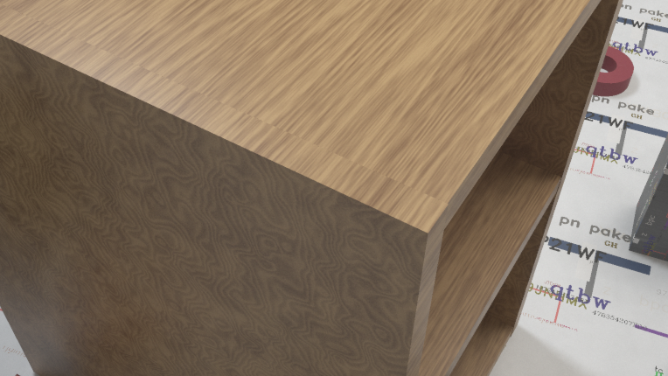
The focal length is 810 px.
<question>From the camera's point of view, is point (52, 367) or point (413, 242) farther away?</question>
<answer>I'd go with point (52, 367).</answer>
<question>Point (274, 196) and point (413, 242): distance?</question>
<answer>I'd say 0.058 metres.</answer>
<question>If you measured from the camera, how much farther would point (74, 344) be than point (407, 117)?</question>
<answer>0.244 metres.</answer>
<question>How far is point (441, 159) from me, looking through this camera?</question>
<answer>It's roughly 0.287 metres from the lens.</answer>
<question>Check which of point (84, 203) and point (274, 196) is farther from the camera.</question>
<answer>My answer is point (84, 203).</answer>
